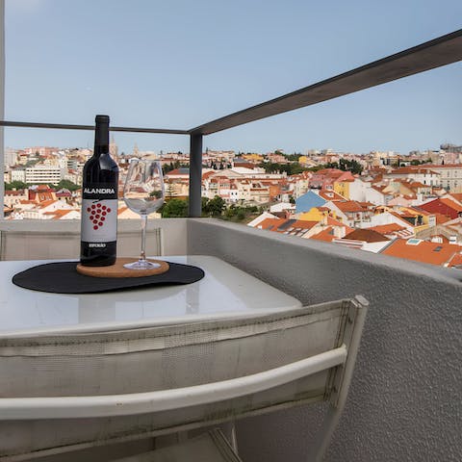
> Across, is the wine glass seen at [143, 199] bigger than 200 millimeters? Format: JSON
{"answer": false}
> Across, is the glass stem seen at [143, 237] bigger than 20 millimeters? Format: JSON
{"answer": false}
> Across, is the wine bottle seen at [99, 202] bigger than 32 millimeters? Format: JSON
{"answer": true}
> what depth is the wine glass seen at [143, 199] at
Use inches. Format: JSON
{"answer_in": 60.4}
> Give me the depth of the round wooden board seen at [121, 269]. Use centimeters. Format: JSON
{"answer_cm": 150.1}
